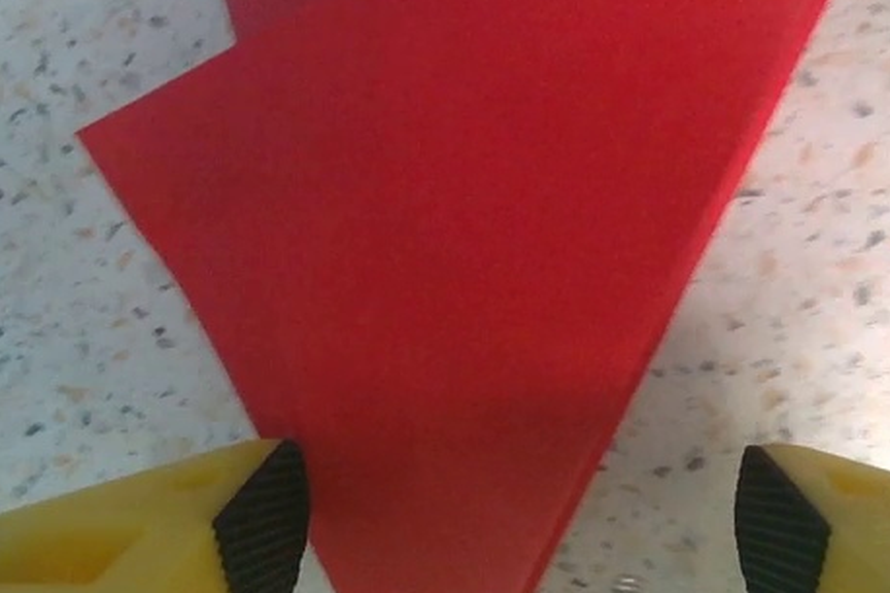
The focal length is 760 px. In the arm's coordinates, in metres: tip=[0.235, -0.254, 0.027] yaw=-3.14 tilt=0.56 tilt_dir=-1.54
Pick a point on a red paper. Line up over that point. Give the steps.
Red paper: pixel (428, 209)
Where the gripper would land: (521, 450)
Offset right in the picture: about -0.014 m
Offset up in the picture: about 0.035 m
Picture right, in the arm's axes = (cos(yaw), sin(yaw)) = (cos(-3.14), sin(-3.14)) = (-1.000, -0.002)
Picture up, in the arm's axes = (-sin(yaw), cos(yaw)) = (0.002, -1.000)
Move = offset right * picture right + offset up * picture up = -0.014 * (-1.000, -0.002) + 0.035 * (0.002, -1.000) = (0.014, -0.035) m
Goal = tip + move = (0.235, -0.254) + (0.014, -0.035) = (0.249, -0.289) m
Length of the move = sqrt(0.014^2 + (-0.035)^2) = 0.038 m
Lined up already (within 0.02 m)? 0.038 >= 0.02, so no
